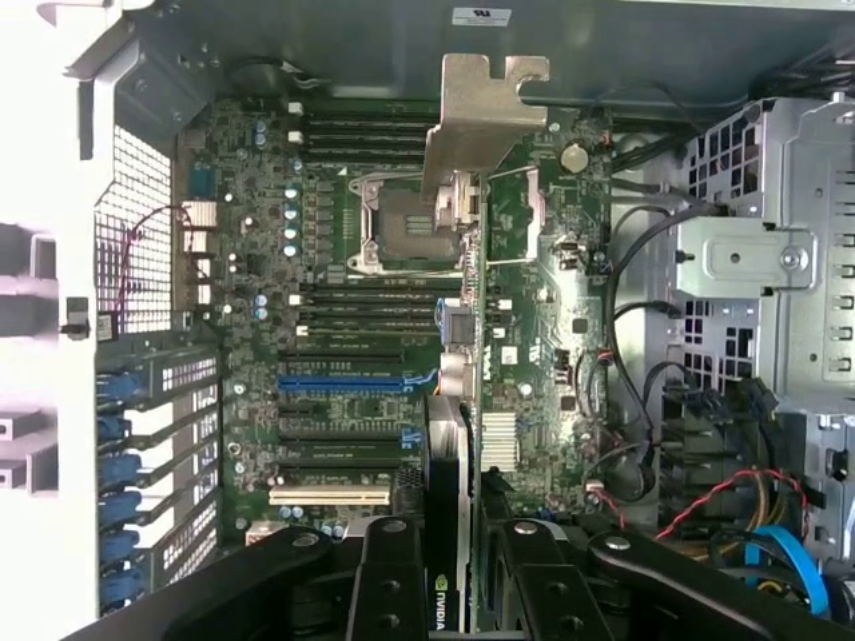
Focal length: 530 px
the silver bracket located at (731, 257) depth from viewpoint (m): 0.310
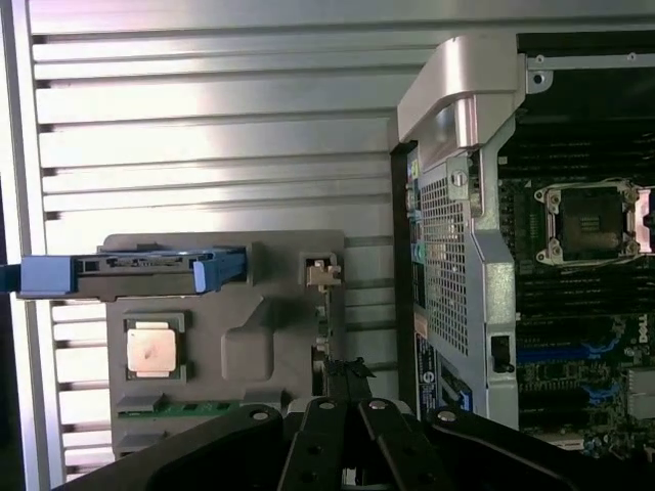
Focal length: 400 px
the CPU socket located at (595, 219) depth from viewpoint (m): 0.361
